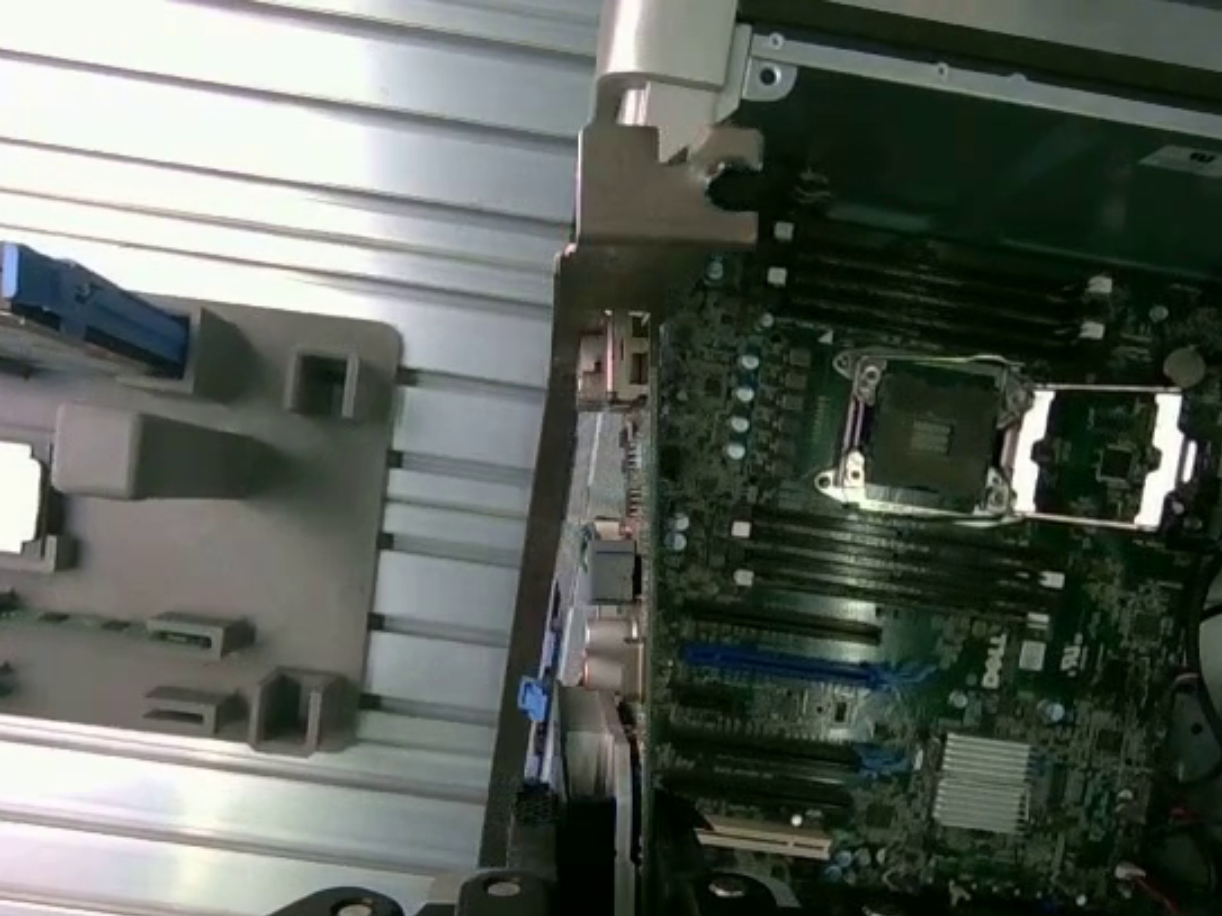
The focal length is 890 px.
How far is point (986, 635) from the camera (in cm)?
42.0
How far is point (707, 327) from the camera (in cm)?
40.8
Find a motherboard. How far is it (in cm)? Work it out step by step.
Pixel: (932, 462)
Edge pixels: (853, 883), (968, 247)
Size in the image = √((968 - 853)² + (883 - 247)²) = 646 px
Real size ≈ 30.4 cm
Depth = focal length · real size / size in the image = 890 · 30.4 / 646 = 41.9 cm
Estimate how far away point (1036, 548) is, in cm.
41.7
